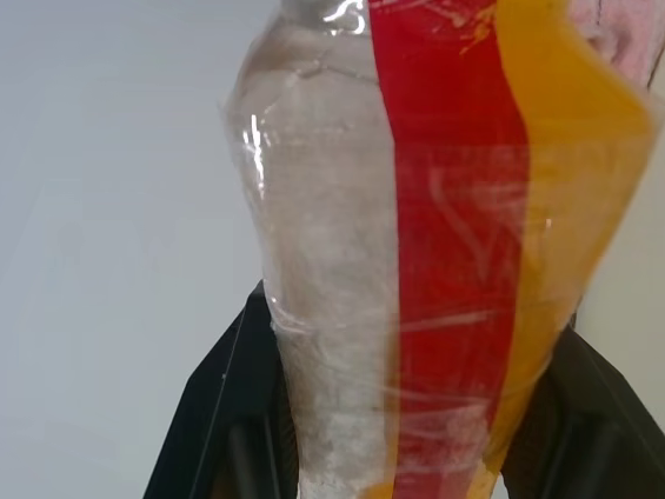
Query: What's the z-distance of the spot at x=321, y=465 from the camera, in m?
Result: 0.074
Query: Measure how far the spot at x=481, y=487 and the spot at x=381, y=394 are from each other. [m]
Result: 0.025
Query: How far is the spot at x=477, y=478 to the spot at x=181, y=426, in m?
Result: 0.045
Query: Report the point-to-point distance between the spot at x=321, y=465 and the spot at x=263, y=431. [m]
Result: 0.017
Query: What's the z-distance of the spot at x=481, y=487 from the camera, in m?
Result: 0.072
